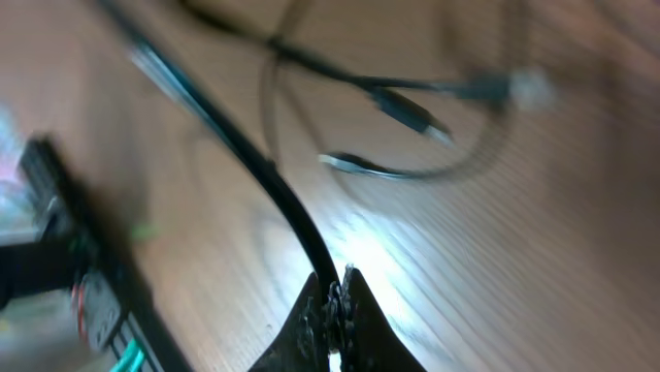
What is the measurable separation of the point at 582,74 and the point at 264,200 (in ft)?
0.727

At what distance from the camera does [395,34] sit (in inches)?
8.73

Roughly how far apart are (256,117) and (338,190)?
0.323 feet

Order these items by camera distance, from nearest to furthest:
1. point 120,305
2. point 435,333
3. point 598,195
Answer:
1. point 598,195
2. point 435,333
3. point 120,305

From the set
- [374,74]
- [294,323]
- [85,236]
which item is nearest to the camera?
[294,323]

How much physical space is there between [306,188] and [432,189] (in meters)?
0.093

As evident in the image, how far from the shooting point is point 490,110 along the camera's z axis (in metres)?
0.193

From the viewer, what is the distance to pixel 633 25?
0.535ft

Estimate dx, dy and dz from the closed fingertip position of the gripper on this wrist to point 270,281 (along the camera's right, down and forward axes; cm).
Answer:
(-4.5, 4.3, 17.5)

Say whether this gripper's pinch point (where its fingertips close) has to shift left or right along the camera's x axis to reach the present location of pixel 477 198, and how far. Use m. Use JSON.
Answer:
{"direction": "right", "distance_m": 0.089}

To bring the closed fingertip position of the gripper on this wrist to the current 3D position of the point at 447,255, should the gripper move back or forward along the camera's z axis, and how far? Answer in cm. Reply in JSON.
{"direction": "forward", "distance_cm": 10.9}

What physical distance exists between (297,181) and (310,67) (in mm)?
87

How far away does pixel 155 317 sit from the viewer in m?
0.338

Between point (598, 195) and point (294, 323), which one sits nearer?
point (294, 323)

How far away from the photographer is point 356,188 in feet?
0.768

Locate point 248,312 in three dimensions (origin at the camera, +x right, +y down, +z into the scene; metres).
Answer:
(-0.067, 0.108, 0.282)

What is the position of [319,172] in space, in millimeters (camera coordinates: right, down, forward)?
(-6, -9, 249)

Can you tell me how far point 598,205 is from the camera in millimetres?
168

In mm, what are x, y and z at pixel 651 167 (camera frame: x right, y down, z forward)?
(155, -8, 159)

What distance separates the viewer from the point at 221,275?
297mm

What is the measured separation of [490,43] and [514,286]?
14.0cm

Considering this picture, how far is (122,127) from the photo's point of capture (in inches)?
14.79

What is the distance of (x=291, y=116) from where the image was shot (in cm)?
26.2

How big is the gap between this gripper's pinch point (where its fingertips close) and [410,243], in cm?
13.2

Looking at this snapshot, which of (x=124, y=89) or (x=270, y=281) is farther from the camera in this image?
(x=124, y=89)

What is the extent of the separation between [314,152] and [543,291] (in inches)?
6.59

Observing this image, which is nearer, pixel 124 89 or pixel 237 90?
pixel 237 90
